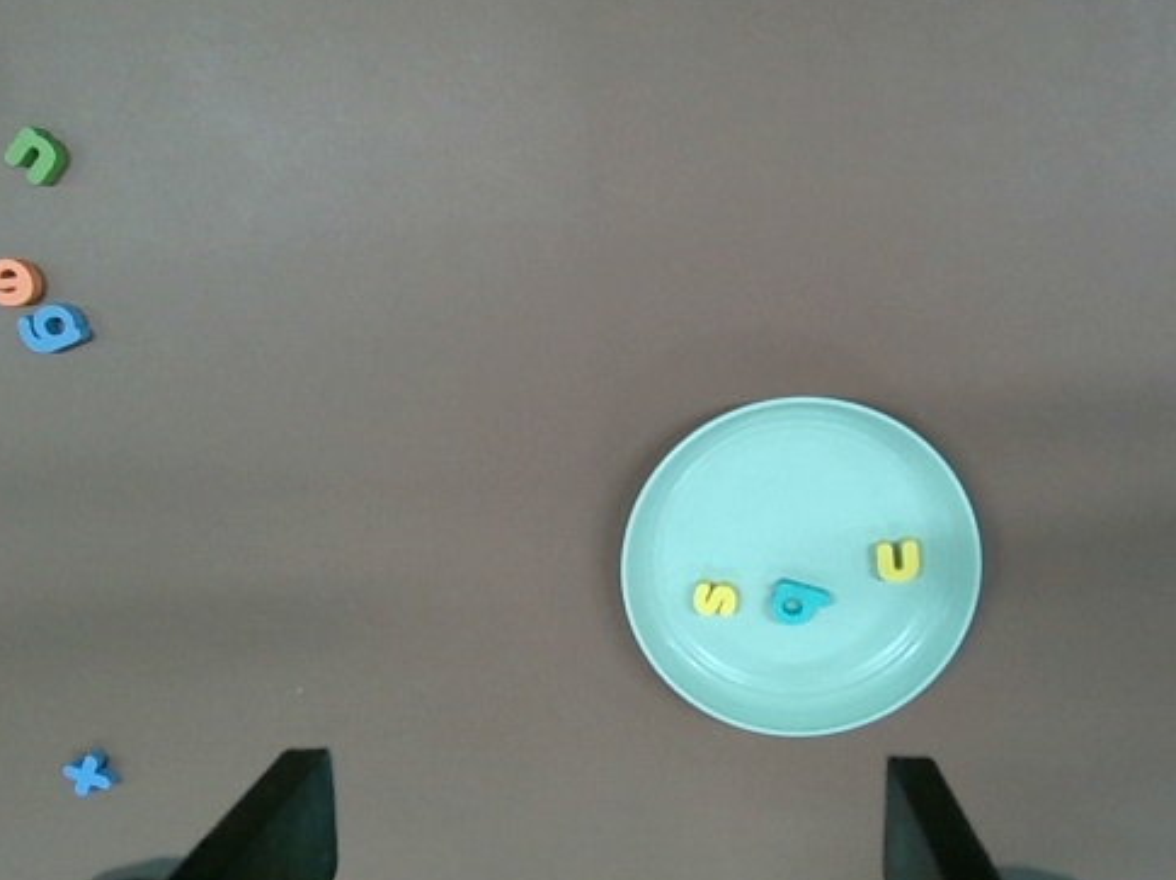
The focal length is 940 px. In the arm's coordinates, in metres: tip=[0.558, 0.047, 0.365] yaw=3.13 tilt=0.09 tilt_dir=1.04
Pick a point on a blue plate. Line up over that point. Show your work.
Blue plate: at (762, 522)
Going straight down, the gripper lands at: (682, 416)
Gap right in the picture ≈ 0.045 m
Gap up in the picture ≈ -0.060 m
Picture right, in the arm's axes = (cos(yaw), sin(yaw)) = (cos(3.13), sin(3.13)) = (-1.000, 0.012)
Picture up, in the arm's axes = (-sin(yaw), cos(yaw)) = (-0.012, -1.000)
Move = gap right · picture right + gap up · picture up = 0.045 · (-1.000, 0.012) + (-0.060) · (-0.012, -1.000) = (-0.044, 0.061) m
Goal = tip + move = (0.558, 0.047) + (-0.044, 0.061) = (0.514, 0.108) m
Distance to move = √((-0.044)² + 0.061²) = 0.075 m
Lined up to begin with (within 0.02 m)? 0.075 ≥ 0.02, so no
